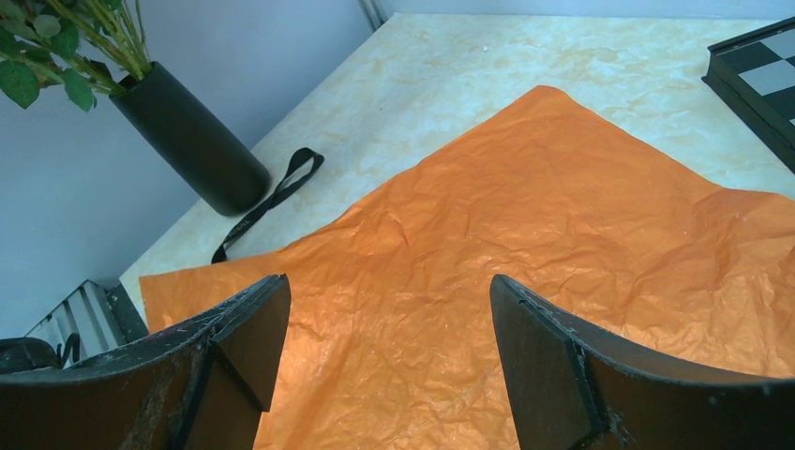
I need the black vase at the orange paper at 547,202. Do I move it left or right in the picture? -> right
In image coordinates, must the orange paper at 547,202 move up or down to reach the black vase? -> up
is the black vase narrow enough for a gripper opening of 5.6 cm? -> no
